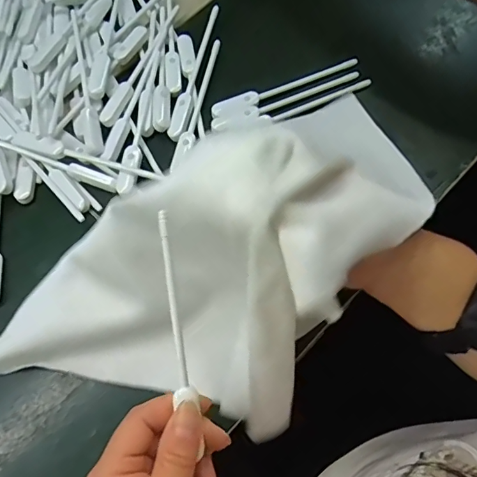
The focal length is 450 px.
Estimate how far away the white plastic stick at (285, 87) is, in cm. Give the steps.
Endpoints: (211, 112), (357, 62)
Physical size ≈ 13.9 cm
Apparent size = sqrt((357 - 211)^2 + (112 - 62)^2) = 154 px
Distance = focal length * physical size / apparent size = 450 * 13.9 / 154 = 40.6 cm
